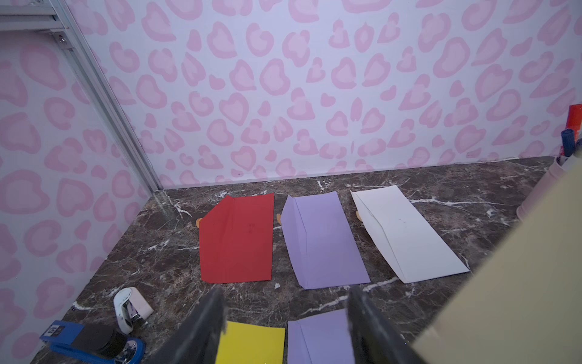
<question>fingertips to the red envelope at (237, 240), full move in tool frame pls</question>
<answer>9.9 cm left, 21.0 cm down, 26.7 cm forward</answer>
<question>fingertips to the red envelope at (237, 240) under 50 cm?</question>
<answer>yes</answer>
